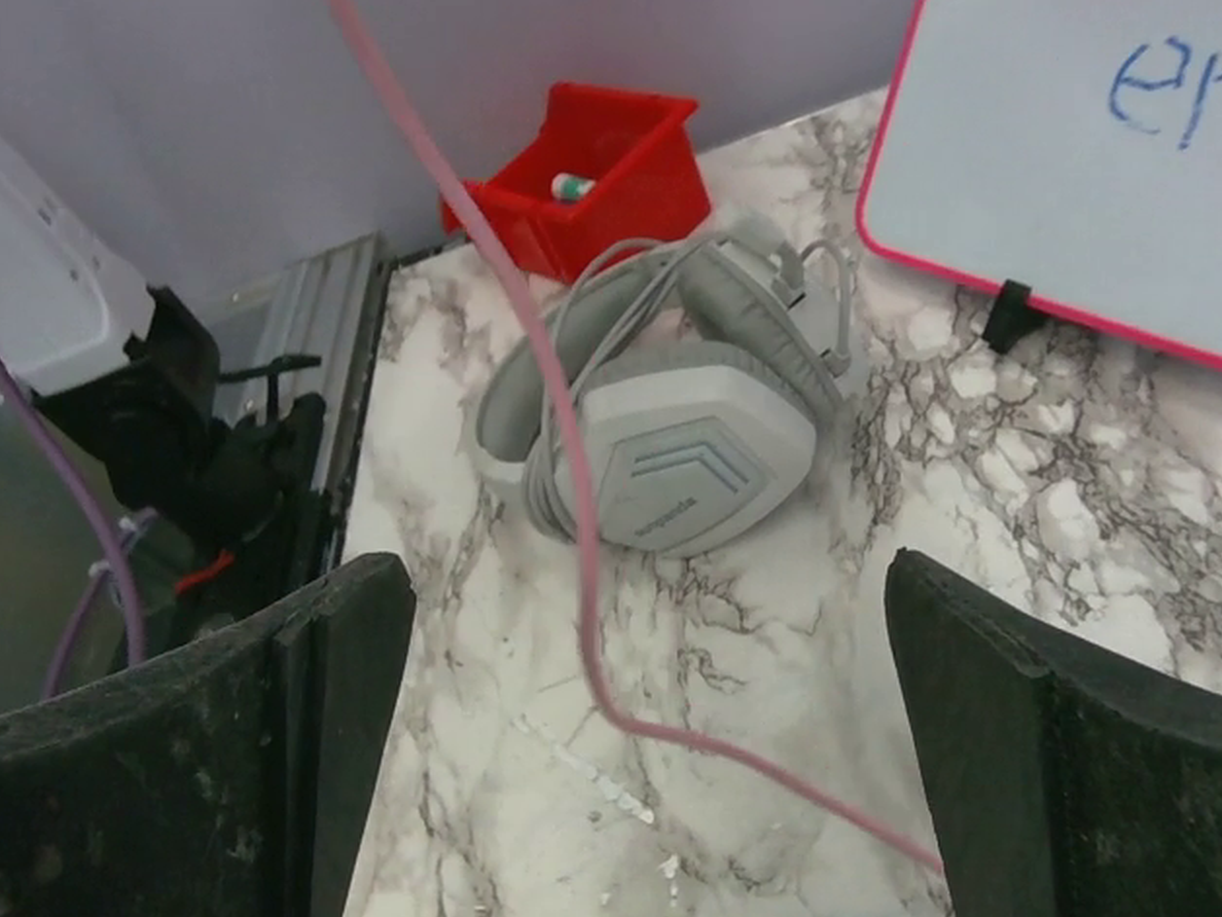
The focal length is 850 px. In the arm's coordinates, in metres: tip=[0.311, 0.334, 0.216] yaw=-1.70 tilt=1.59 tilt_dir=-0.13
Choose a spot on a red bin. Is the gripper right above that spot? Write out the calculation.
Red bin: pixel (643, 174)
Where the gripper would land: (825, 884)
Error right in the image: about -0.055 m
Error up in the image: about 0.384 m
Image right, in the arm's axes = (cos(yaw), sin(yaw)) = (cos(-1.70), sin(-1.70)) = (-0.129, -0.992)
Image up, in the arm's axes = (-sin(yaw), cos(yaw)) = (0.992, -0.129)
Move = error right * image right + error up * image up = -0.055 * (-0.129, -0.992) + 0.384 * (0.992, -0.129) = (0.388, 0.005) m
Target = tip + move = (0.311, 0.334) + (0.388, 0.005) = (0.699, 0.339) m
Length of the move = sqrt(0.388^2 + 0.005^2) = 0.388 m
Lined up (within 0.02 m)? 0.388 >= 0.02, so no
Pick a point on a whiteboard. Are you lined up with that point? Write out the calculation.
Whiteboard: pixel (1199, 156)
Where the gripper would land: (825, 884)
Error right in the image: about 0.199 m
Error up in the image: about 0.240 m
Image right, in the arm's axes = (cos(yaw), sin(yaw)) = (cos(-1.70), sin(-1.70)) = (-0.129, -0.992)
Image up, in the arm's axes = (-sin(yaw), cos(yaw)) = (0.992, -0.129)
Move = error right * image right + error up * image up = 0.199 * (-0.129, -0.992) + 0.240 * (0.992, -0.129) = (0.212, -0.228) m
Target = tip + move = (0.311, 0.334) + (0.212, -0.228) = (0.523, 0.106) m
Length of the move = sqrt(0.212^2 + (-0.228)^2) = 0.311 m
Lined up (within 0.02 m)? 0.311 >= 0.02, so no
